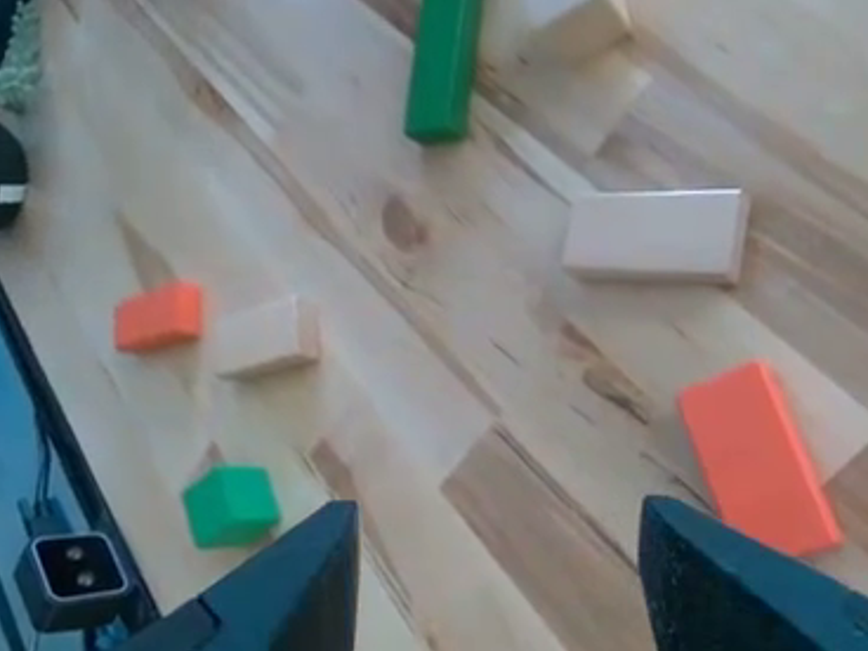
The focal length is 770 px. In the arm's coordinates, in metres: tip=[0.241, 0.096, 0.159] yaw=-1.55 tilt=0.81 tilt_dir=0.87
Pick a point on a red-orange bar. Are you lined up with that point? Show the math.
Red-orange bar: pixel (763, 454)
Spot straight below the gripper: (789, 519)
Gap right in the image ~ -0.007 m
Gap up in the image ~ 0.020 m
Image right, in the arm's axes = (cos(yaw), sin(yaw)) = (cos(-1.55), sin(-1.55)) = (0.021, -1.000)
Image up, in the arm's axes = (-sin(yaw), cos(yaw)) = (1.000, 0.021)
Move = gap right * image right + gap up * image up = -0.007 * (0.021, -1.000) + 0.020 * (1.000, 0.021) = (0.020, 0.007) m
New position = tip + move = (0.241, 0.096) + (0.020, 0.007) = (0.261, 0.103) m
Distance to move = sqrt(0.020**2 + 0.007**2) = 0.021 m
Lined up (within 0.02 m)? 0.021 >= 0.02, so no
